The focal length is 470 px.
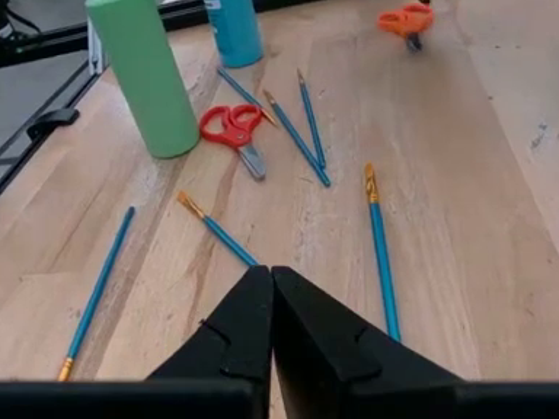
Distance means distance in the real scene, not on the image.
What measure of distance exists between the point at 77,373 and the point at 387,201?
210 millimetres

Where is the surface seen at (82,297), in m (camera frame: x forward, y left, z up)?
(0.290, 0.128, -0.057)

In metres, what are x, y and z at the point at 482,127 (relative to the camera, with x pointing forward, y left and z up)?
(0.344, -0.140, 0.058)

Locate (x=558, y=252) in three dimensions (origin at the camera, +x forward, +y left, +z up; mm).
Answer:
(253, -138, -21)

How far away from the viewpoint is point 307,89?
17.31 inches

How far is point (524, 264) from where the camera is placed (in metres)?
0.25

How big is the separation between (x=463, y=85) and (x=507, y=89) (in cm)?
3.1

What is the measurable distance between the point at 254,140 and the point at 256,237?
119mm

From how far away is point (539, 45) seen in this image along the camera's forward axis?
0.41 meters

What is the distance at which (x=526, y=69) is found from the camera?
390mm

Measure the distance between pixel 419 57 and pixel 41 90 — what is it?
321.2cm

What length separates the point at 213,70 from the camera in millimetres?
524

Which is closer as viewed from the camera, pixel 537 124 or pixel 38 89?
pixel 537 124

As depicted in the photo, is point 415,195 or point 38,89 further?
point 38,89

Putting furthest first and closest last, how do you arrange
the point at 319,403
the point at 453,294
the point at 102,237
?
the point at 102,237 > the point at 453,294 > the point at 319,403

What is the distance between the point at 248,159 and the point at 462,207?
15.6 cm

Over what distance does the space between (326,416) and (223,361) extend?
0.056ft

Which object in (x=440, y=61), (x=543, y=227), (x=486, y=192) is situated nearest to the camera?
(x=543, y=227)

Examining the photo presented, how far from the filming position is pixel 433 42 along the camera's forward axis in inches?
18.07

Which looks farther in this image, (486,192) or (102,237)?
(102,237)

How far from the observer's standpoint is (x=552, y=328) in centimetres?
22.3

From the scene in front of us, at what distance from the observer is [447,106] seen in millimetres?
372

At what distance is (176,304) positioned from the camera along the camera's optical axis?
0.889 feet
